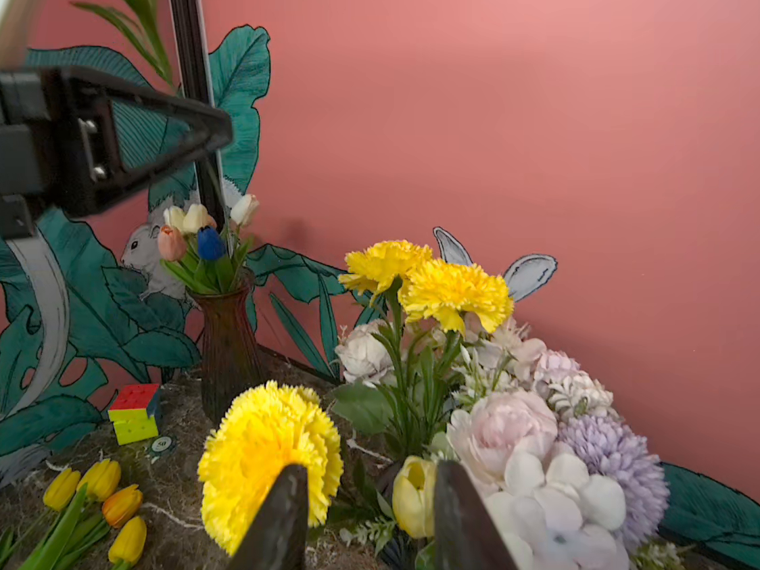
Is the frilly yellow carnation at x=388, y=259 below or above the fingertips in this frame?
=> In the frame, the frilly yellow carnation at x=388, y=259 is above the fingertips.
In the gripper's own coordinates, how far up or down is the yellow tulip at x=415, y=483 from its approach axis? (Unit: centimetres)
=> The gripper's vertical error to the yellow tulip at x=415, y=483, expressed in its own frame, is 13.4 centimetres down.
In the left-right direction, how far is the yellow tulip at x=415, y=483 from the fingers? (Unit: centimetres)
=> 2.4 centimetres right to line up with the yellow tulip at x=415, y=483.
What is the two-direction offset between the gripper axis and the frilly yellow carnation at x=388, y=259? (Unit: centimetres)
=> Aligning the claw with the frilly yellow carnation at x=388, y=259 in the tool frame takes 1.3 centimetres right and 8.2 centimetres down.
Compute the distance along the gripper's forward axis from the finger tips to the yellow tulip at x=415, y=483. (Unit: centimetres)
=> 9.5 centimetres.
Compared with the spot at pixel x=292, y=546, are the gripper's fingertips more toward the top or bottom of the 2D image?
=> The gripper's fingertips are nearer the top of the 2D image than the spot at pixel x=292, y=546.
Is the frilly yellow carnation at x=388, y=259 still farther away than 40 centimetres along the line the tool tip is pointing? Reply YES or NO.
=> NO
